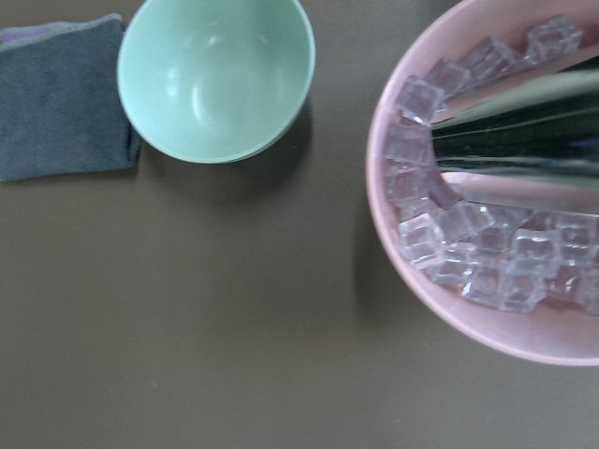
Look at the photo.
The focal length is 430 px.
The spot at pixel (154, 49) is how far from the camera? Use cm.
32.9
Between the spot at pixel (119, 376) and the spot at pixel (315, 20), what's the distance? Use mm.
321
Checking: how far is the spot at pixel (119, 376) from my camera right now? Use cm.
34.4
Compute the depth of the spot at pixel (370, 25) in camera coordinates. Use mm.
331
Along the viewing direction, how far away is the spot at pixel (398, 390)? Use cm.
31.1
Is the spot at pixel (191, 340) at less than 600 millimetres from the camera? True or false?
true
